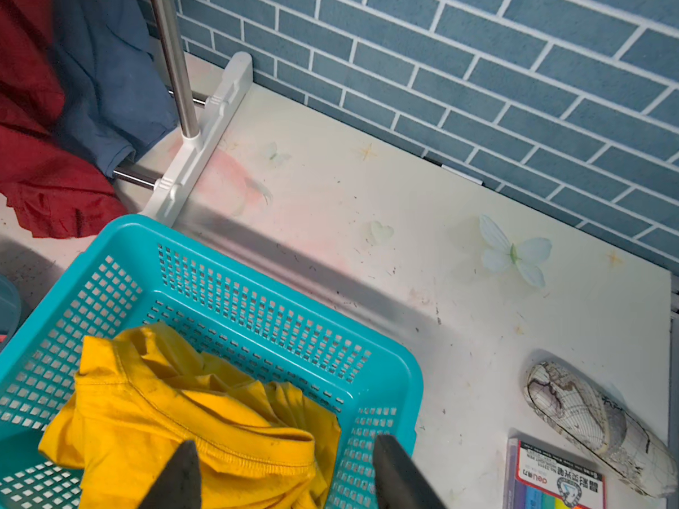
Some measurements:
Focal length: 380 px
[INFO] farther target (point x=83, y=156, point x=591, y=290): point x=591, y=290
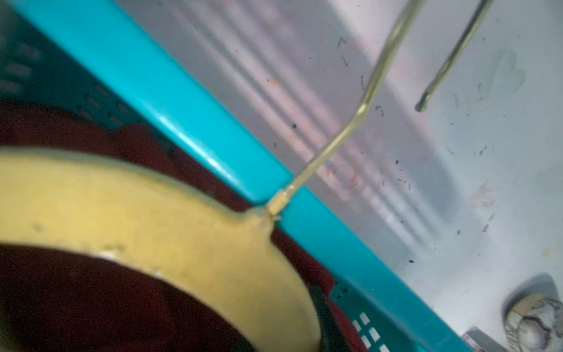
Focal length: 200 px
[INFO] farther target (point x=461, y=135, point x=310, y=13): point x=461, y=135
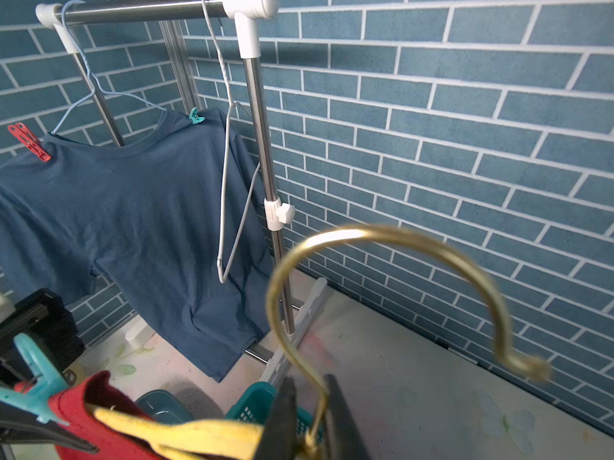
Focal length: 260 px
[INFO] farther target (point x=335, y=108, point x=300, y=139): point x=300, y=139
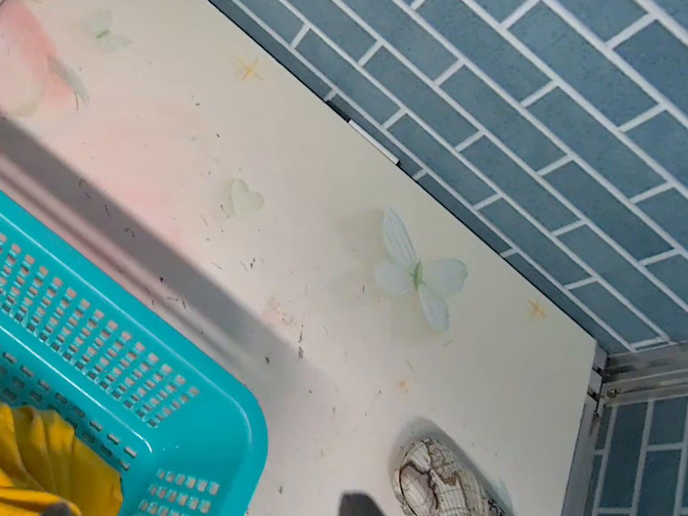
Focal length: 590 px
[INFO] farther target (point x=123, y=369, point x=248, y=355): point x=248, y=355
